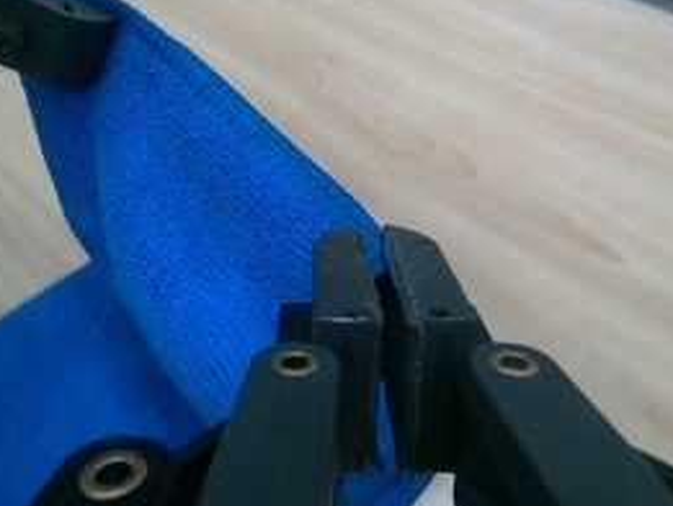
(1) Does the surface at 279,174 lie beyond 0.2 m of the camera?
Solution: no
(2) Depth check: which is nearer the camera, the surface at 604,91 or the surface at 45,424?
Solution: surface at 45,424
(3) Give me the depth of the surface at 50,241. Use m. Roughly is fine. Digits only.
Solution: 0.24
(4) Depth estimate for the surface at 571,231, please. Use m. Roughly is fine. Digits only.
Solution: 0.24
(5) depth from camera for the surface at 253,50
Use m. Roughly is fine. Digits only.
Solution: 0.32
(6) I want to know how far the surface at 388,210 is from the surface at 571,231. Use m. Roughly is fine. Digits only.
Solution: 0.08
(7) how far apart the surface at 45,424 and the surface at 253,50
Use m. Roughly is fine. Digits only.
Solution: 0.23
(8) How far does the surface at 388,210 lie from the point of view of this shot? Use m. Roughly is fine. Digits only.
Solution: 0.25
